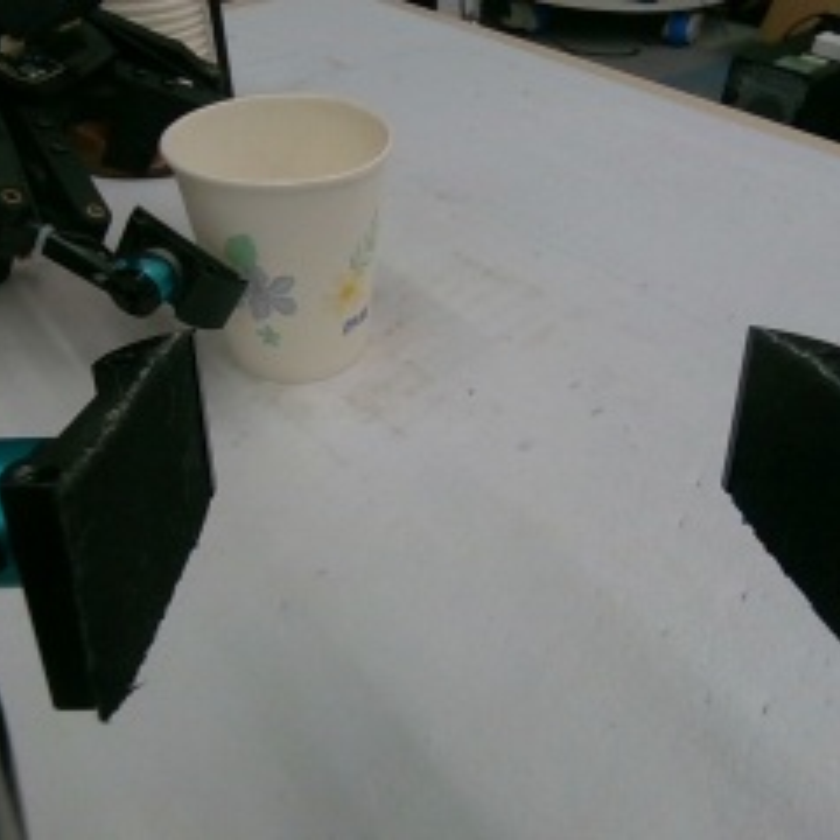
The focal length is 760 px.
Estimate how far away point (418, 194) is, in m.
0.39
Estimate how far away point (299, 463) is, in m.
0.25
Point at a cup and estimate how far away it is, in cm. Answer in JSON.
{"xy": [271, 155], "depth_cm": 26.9}
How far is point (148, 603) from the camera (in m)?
0.09
